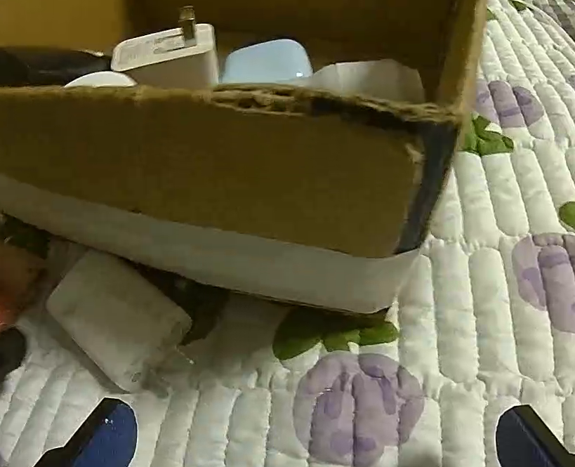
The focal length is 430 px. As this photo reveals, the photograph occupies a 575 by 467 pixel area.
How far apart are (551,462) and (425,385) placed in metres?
0.067

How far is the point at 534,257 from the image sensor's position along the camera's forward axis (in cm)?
15.6

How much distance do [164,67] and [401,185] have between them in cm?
14.7

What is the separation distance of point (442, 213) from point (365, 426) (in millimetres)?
99

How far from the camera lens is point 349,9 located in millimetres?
235

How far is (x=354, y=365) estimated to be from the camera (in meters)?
0.145

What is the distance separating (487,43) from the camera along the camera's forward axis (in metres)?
0.265

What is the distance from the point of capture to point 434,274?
0.536 feet

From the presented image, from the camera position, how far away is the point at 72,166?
115 millimetres

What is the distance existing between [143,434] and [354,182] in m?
0.115

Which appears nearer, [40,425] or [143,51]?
[40,425]

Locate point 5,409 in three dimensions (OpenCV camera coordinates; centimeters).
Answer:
(-11.7, 6.7, 13.9)

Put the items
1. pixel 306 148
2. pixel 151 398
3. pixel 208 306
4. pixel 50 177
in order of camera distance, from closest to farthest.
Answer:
pixel 306 148 → pixel 50 177 → pixel 151 398 → pixel 208 306

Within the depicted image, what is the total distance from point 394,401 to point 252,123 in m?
0.102

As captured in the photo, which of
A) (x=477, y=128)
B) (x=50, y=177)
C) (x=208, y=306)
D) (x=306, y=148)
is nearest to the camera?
(x=306, y=148)

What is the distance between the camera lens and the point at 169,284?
0.579 feet

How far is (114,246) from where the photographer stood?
0.154 metres

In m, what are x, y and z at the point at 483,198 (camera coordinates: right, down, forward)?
(0.089, -0.018, 0.183)

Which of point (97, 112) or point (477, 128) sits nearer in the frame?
point (97, 112)

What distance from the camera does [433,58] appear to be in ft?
0.783

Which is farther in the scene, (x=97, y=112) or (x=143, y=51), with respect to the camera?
(x=143, y=51)

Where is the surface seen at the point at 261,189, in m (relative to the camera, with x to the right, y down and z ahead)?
(-0.006, -0.010, 0.099)

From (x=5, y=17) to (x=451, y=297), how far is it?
25.1cm
